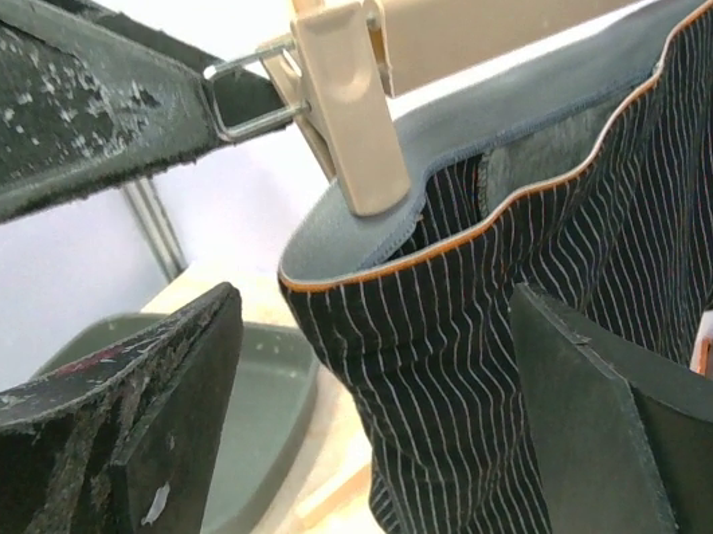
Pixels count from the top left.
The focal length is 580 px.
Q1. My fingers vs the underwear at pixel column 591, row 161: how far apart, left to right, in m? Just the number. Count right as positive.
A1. 0.067

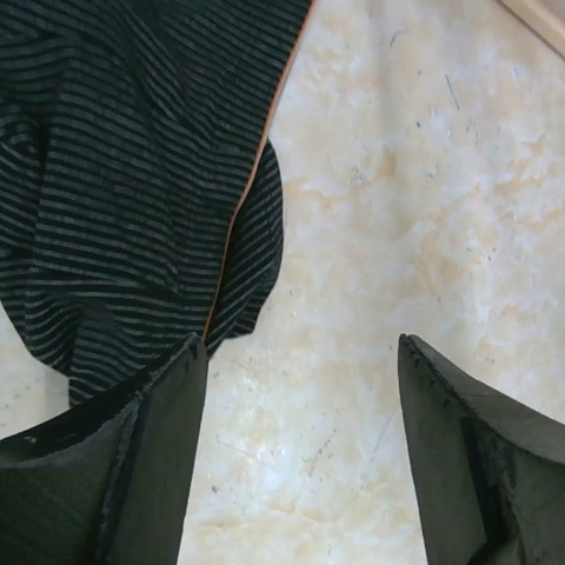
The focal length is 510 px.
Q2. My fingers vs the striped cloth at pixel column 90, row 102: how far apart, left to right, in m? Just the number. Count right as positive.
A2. -0.090

